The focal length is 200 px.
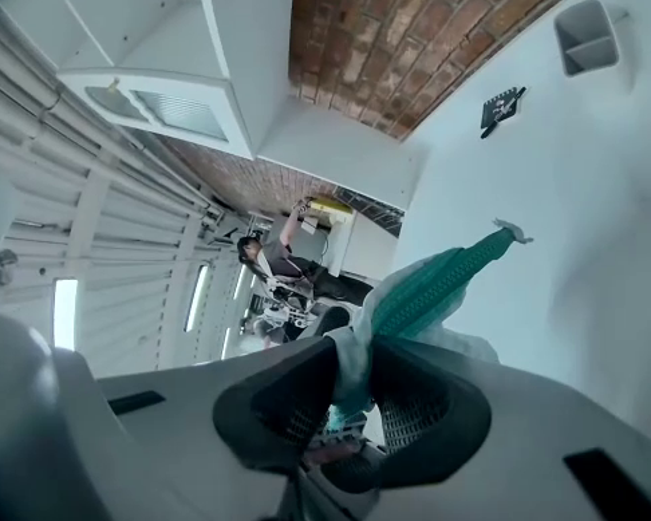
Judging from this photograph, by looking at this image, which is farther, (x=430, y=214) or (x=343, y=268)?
(x=343, y=268)

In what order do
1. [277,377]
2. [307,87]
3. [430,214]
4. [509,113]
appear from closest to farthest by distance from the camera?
[277,377] < [509,113] < [430,214] < [307,87]

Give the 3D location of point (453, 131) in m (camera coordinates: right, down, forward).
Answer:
(0.348, -0.357, 0.428)

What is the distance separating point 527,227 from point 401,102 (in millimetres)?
536

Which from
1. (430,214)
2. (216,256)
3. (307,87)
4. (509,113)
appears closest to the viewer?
(509,113)

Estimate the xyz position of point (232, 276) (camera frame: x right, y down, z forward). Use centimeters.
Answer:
(-200.4, 36.2, 429.4)

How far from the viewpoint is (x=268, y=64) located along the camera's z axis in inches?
13.11

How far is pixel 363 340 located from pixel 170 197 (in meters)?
2.54

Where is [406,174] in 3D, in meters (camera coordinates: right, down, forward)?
(0.266, -0.286, 0.604)

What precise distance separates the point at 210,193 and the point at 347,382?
11.137 feet

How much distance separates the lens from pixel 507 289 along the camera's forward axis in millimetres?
230

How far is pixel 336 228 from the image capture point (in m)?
2.08

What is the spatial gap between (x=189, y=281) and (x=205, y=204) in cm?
156.5

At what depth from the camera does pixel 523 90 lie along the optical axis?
193 millimetres

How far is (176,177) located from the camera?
5.862ft

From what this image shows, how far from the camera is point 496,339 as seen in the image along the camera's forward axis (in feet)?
0.75

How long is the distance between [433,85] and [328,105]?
37.1cm

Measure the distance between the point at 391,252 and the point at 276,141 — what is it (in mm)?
1198

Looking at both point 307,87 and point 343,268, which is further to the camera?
point 343,268

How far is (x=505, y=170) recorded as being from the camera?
25.6 centimetres

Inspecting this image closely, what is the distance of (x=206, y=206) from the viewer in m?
2.73

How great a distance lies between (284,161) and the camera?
1.803 ft

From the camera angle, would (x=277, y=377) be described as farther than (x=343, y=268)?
No
